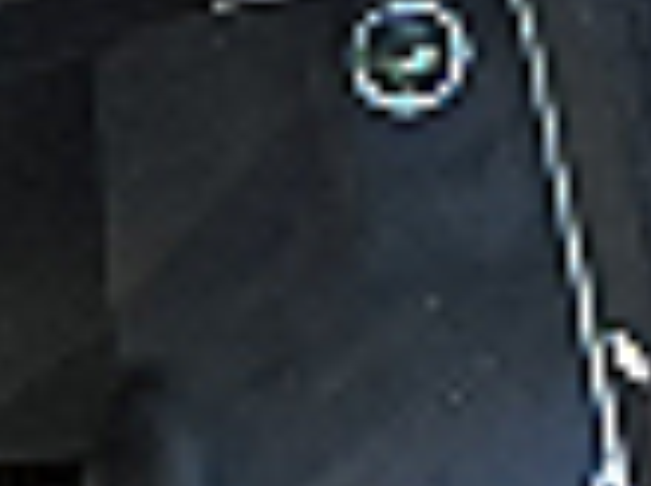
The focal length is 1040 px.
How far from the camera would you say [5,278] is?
1.956ft

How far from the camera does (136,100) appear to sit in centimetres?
55.2

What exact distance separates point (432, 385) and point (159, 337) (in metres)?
0.138

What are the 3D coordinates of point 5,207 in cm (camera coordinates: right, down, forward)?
(-19.5, -2.1, 60.9)

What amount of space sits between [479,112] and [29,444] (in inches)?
11.84

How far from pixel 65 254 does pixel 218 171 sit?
120 millimetres

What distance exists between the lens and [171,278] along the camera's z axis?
52.9cm

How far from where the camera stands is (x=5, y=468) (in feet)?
1.853

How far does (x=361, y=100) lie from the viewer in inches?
20.08

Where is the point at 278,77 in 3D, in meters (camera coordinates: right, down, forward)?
(-0.025, -0.084, 0.526)

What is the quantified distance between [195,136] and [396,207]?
0.373 feet

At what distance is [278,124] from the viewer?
0.523 m

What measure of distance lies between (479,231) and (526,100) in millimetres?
62

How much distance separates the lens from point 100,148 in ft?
1.815

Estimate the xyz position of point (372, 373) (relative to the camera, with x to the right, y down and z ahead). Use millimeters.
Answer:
(20, 60, 492)

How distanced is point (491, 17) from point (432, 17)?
27 mm

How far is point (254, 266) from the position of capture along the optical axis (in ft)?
1.693

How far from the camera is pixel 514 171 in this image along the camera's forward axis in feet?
1.593
